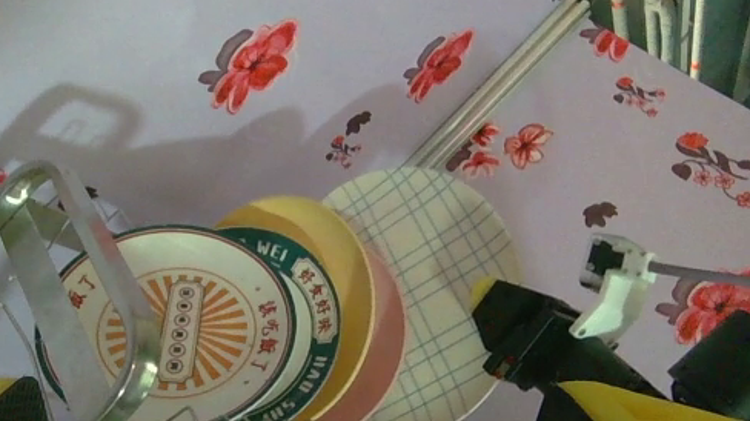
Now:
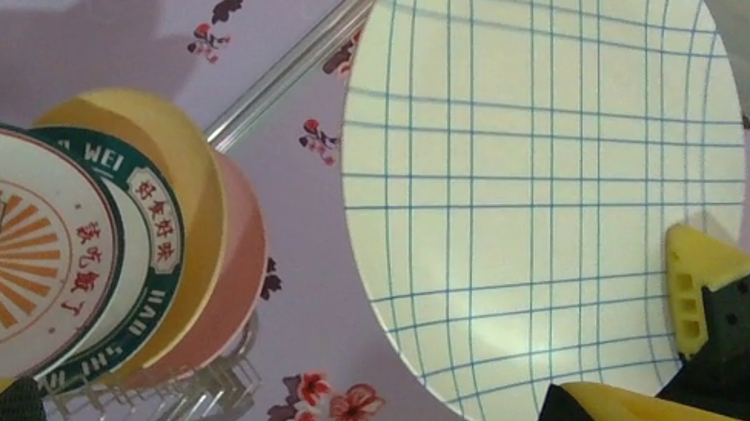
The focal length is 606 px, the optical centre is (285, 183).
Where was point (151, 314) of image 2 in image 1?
[316, 375]
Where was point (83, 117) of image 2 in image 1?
[255, 219]
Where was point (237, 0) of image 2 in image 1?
[366, 115]
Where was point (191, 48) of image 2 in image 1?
[329, 157]
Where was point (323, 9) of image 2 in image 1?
[443, 115]
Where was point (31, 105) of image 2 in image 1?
[203, 211]
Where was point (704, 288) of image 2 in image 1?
out of view
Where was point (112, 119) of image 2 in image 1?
[277, 220]
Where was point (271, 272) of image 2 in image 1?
hidden
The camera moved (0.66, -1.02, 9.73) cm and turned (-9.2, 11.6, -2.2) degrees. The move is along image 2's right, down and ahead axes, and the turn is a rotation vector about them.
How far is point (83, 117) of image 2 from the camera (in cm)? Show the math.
Match in image 1: (255, 219)
Lens distortion: small
Without the rotation = (255, 219) rotated by (9.2, -11.6, 2.2) degrees = (129, 117)
Shift in x = 129 - 83 = 46 px
Pixels from centre = 129 - 285 = -156 px
Depth = (focal length × move right - pixels from centre × move ahead) / shift = (606 × 0.66 - (-156) × 9.73) / 46 = (399.96 - (-1517.88)) / 46 = 1917.84 / 46 = 41.7 cm
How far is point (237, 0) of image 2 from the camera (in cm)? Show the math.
Match in image 1: (366, 115)
Lens distortion: small
Without the rotation = (366, 115) rotated by (9.2, -11.6, 2.2) degrees = (248, 15)
Shift in y = 15 - 0 = 15 px
Pixels from centre = 15 - 183 = -168 px
Depth = (focal length × move down - pixels from centre × move ahead) / shift = (606 × (-1.02) - (-168) × 9.73) / 15 = (-618.12 - (-1634.64)) / 15 = 1016.52 / 15 = 67.8 cm
